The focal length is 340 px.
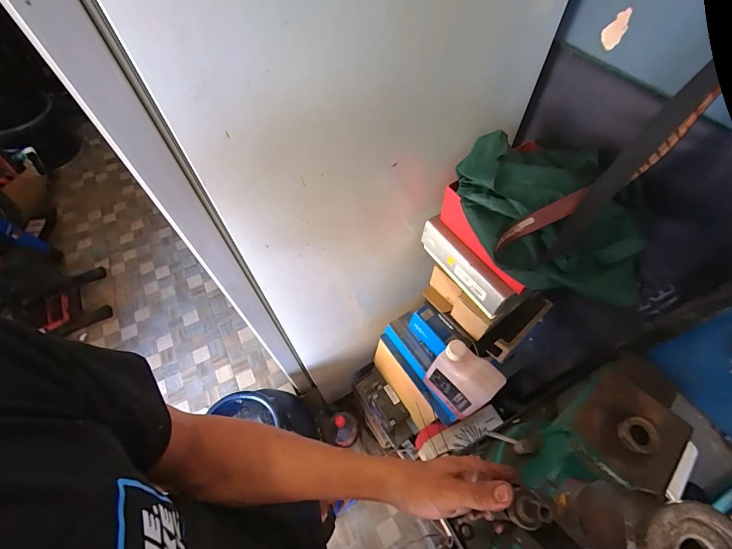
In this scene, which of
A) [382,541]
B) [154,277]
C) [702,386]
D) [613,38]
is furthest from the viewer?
[154,277]

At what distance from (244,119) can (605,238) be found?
44.8 centimetres

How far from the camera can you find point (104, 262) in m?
1.738

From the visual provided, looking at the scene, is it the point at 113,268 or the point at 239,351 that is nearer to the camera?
the point at 239,351

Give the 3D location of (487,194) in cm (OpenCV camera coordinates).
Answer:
(17.9, -11.9, 50.4)

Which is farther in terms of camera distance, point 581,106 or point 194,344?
point 194,344

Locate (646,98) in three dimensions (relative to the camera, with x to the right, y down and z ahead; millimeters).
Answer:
(380, -238, 463)

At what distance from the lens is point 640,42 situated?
43.8 cm

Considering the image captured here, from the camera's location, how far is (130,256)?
1.791 meters

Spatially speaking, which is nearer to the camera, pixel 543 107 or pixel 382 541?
pixel 543 107

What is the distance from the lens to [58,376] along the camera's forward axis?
0.210 metres

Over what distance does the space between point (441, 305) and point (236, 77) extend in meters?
0.552

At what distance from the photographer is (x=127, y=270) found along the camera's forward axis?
1752mm

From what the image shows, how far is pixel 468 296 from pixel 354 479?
1.266 ft

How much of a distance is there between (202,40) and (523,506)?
0.495m

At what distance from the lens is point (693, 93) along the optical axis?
318mm

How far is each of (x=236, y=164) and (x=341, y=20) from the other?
0.211 m

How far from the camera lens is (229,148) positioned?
0.370m

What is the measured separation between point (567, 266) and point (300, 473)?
0.399 metres

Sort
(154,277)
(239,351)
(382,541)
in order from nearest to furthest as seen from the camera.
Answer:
(382,541) < (239,351) < (154,277)

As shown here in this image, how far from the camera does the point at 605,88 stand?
0.490 metres

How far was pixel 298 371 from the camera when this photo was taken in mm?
941

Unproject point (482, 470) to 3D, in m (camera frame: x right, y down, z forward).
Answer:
(0.121, 0.204, 0.354)
